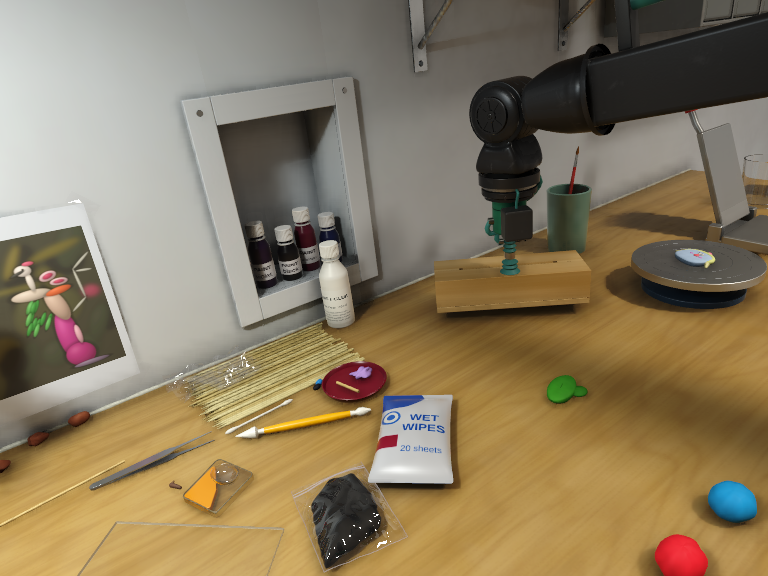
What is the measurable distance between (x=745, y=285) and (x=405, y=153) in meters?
0.45

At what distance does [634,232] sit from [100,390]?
0.84m

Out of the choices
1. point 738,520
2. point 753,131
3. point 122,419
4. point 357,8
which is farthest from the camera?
point 753,131

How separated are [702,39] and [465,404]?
1.218 feet

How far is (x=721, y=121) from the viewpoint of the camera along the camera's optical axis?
1.21m

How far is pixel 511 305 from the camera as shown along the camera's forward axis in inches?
25.16

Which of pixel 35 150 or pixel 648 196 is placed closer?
pixel 35 150

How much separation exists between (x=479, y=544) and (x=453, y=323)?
1.067 feet

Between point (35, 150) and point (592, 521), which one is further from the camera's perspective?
point (35, 150)

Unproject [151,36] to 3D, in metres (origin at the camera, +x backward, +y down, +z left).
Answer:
(-0.494, -0.247, 0.228)

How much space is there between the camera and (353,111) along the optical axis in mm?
634

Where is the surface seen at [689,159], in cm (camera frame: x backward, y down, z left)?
(-117.6, -30.1, -71.5)

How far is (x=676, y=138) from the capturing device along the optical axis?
43.94 inches

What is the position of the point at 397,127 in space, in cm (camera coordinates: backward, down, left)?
(-68.8, -21.9, -1.8)

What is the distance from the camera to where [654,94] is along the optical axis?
0.43 meters

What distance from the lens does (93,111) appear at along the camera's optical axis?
484 mm

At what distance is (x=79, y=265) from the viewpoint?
512mm

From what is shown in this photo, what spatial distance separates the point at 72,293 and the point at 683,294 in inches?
27.85

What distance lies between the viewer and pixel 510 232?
1.876 feet

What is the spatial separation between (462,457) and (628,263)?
47.7 cm

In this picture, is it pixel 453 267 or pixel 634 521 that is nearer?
pixel 634 521

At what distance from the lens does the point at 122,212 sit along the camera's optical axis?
20.60 inches

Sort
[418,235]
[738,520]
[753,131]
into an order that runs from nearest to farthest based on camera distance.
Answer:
[738,520] < [418,235] < [753,131]
